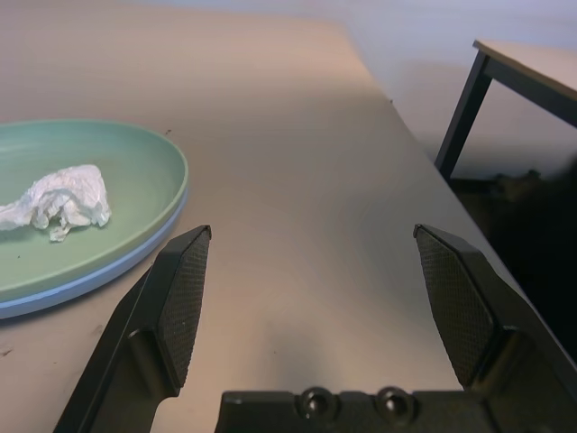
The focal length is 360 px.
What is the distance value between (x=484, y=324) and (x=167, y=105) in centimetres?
45.3

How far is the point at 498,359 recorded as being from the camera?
0.080m

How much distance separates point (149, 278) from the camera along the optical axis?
0.093 m

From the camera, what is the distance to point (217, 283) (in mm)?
236

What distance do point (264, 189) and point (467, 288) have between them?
0.254m

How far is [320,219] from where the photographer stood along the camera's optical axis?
30.9 centimetres

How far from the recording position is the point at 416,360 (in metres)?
0.213

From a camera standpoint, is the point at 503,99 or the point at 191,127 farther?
the point at 503,99

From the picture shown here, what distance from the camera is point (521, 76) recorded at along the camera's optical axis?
25.80 inches

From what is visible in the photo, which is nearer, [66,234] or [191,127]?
[66,234]

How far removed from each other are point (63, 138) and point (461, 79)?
114.4 cm

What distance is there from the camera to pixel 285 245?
27.5 cm

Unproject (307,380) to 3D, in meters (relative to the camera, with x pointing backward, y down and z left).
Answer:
(-0.192, 0.089, -0.013)

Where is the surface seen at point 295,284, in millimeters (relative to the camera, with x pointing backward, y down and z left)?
(-246, 47, -8)

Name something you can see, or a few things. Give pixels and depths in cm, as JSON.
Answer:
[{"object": "plate", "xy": [136, 179], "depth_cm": 28.7}]

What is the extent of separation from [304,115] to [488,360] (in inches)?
17.79

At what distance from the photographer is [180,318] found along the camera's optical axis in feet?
0.314

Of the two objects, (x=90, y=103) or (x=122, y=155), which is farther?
(x=90, y=103)
